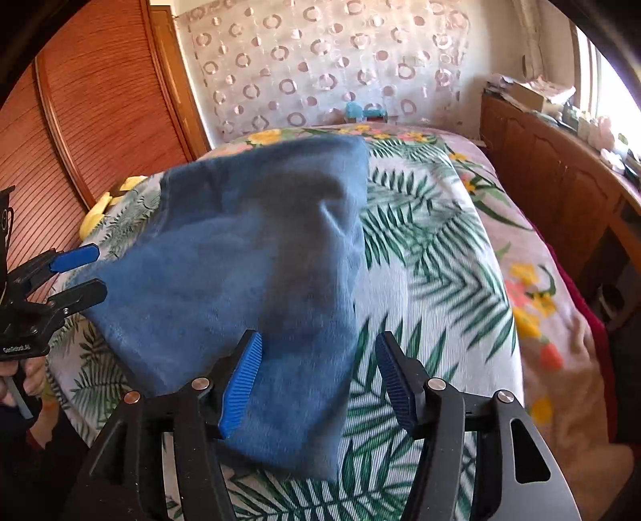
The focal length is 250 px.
> What depth would a depth sensor at the camera report for the surface at <512, 243>?
46.1 cm
> How far is the surface at <379, 83> from where the picture was taken?
140.8 cm
> For the log: distance between the surface at <415, 301> and the surface at <379, 83>?
188.2 cm
> The surface at <152, 162> nearer to the lens than the surface at <408, 93>?
yes
> Does the surface at <375, 372> lie beyond 5.4 cm of the camera?
yes
> For this image, determine the depth of the surface at <416, 327>.
14.7 cm
> The surface at <415, 301> — depth?
16.0 cm
